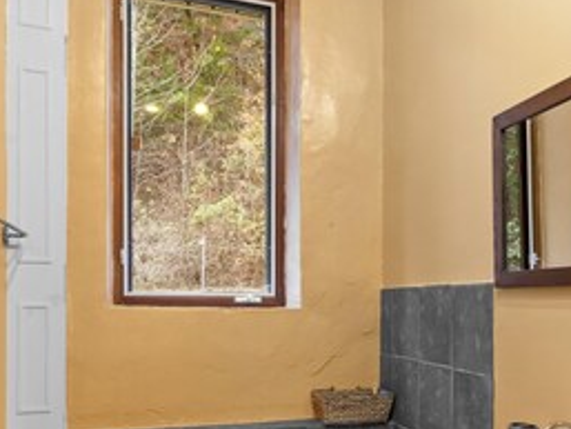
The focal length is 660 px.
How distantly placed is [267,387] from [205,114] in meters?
1.23

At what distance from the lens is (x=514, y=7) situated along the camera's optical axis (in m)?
1.97

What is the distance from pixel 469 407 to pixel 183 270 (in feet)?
4.66

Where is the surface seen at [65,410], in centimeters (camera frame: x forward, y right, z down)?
(257, -81, 74)

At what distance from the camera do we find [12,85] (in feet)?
8.53

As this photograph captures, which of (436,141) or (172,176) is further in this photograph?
(172,176)

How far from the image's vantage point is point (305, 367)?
2.83m

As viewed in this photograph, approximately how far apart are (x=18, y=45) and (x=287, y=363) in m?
1.54

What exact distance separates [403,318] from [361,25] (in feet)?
4.39

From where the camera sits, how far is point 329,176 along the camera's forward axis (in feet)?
9.73

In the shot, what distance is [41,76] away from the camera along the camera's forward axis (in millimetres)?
2652

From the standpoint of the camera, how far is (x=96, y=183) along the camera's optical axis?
273cm

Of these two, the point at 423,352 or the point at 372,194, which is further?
the point at 372,194

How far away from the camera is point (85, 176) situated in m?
2.73

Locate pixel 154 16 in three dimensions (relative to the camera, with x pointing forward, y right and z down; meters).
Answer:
(3.14, -0.53, -0.83)

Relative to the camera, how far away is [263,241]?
306cm

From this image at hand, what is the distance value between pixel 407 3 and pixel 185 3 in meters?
1.00

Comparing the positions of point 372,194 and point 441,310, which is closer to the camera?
point 441,310

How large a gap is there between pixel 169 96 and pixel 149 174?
358mm

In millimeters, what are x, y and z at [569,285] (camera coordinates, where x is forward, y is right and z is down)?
(1612, 739, 181)

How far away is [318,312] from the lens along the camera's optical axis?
9.42 feet
